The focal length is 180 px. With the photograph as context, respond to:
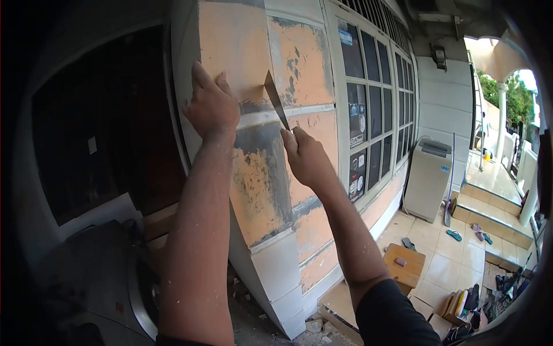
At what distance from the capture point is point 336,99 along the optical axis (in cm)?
61.7

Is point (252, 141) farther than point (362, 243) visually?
Yes

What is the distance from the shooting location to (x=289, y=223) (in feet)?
1.650

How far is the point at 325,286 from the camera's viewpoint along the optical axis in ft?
3.374

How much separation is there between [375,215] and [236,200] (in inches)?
48.94

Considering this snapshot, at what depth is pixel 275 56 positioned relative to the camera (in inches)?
16.21

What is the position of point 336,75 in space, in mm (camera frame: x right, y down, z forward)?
(210, -378, 585)

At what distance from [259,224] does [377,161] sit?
3.049 feet

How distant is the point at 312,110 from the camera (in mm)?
554

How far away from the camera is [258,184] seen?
40.8 centimetres

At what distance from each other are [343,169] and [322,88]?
36.4 centimetres

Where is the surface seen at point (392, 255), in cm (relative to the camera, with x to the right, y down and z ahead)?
(68.4, 51.2, 85.7)

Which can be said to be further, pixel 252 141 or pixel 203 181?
pixel 252 141

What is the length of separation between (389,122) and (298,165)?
1.137 meters

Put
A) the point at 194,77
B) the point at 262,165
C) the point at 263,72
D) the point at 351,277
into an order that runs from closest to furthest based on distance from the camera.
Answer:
the point at 194,77 → the point at 351,277 → the point at 263,72 → the point at 262,165

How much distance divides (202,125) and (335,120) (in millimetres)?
513

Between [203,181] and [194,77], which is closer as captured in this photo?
[203,181]

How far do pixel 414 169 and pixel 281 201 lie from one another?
187.9cm

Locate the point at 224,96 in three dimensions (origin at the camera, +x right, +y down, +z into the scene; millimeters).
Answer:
(-99, -133, 274)

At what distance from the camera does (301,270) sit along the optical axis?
0.784 m

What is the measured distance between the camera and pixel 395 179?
4.651 ft

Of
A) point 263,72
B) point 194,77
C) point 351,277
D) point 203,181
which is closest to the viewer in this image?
point 203,181

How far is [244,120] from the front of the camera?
35.3cm
